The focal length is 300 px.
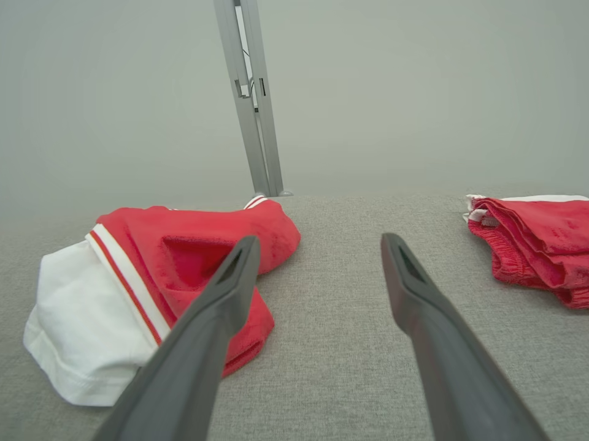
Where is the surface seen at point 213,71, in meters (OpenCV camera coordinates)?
(-0.169, -0.313, 0.638)

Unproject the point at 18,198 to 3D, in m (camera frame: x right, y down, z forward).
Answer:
(-0.779, -0.063, 0.858)

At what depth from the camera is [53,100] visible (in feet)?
2.306

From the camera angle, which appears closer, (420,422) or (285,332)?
(420,422)

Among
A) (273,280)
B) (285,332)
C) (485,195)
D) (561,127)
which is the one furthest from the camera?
(561,127)

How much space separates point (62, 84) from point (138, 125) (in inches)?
7.19

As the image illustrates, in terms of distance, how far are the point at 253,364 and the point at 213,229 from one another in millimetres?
103

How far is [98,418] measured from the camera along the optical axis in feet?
0.645

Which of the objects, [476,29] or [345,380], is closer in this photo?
[345,380]

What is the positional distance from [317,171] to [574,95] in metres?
0.567

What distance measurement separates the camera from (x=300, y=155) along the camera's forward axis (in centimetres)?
71.7

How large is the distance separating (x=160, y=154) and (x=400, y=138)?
1.872 ft

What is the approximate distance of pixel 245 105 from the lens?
669mm

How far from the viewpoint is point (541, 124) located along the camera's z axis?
619mm

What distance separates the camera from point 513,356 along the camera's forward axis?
196mm

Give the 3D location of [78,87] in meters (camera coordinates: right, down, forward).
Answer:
(-0.485, -0.300, 0.682)

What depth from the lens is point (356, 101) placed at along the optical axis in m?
0.639

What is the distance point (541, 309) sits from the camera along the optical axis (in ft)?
0.737

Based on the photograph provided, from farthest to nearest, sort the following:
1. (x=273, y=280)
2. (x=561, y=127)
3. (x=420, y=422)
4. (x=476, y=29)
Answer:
(x=561, y=127) → (x=476, y=29) → (x=273, y=280) → (x=420, y=422)

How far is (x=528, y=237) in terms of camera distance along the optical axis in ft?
0.781

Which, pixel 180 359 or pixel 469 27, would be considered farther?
pixel 469 27

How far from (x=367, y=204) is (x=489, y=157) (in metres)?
0.458

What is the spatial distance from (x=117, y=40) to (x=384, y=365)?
76.3cm
